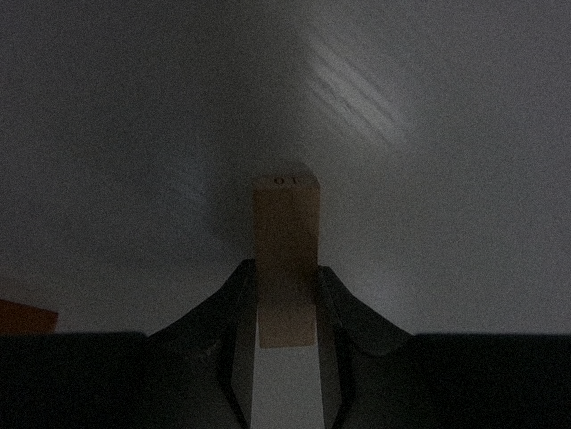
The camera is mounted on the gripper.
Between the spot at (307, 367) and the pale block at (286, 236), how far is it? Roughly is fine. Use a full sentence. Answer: The 3D distance between the pale block at (286, 236) and the spot at (307, 367) comes to 0.11 meters.
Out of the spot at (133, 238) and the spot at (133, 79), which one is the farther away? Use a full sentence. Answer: Depth comparison of the spot at (133, 238) and the spot at (133, 79): the farther is the spot at (133, 238).
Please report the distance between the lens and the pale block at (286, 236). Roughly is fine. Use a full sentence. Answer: The camera is separated from the pale block at (286, 236) by 0.13 meters.
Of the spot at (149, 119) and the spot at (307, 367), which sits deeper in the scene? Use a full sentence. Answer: For the spot at (149, 119) versus the spot at (307, 367), the deeper object is the spot at (307, 367).
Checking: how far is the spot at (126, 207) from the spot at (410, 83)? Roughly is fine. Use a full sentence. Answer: A string stretched from the spot at (126, 207) to the spot at (410, 83) would measure 0.11 meters.
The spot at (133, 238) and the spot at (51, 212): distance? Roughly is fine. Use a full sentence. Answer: In the real scene, the spot at (133, 238) and the spot at (51, 212) are separated by 0.03 meters, point to point.
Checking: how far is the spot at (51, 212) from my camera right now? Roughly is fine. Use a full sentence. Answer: The scene depth at the spot at (51, 212) is 0.13 meters.
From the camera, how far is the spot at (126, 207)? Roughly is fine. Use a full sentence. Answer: The camera is separated from the spot at (126, 207) by 0.14 meters.
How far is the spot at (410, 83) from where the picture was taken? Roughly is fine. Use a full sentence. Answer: The range from the camera to the spot at (410, 83) is 0.12 meters.
